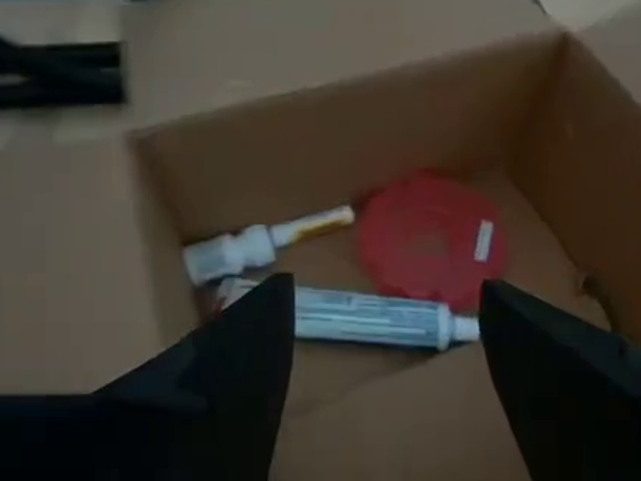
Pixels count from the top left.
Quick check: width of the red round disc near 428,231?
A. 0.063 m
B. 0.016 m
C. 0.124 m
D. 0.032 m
C

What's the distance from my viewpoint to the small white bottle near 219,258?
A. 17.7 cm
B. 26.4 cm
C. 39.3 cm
C

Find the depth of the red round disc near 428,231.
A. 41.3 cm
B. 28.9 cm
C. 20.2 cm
A

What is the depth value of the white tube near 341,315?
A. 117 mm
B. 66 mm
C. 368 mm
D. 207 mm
C

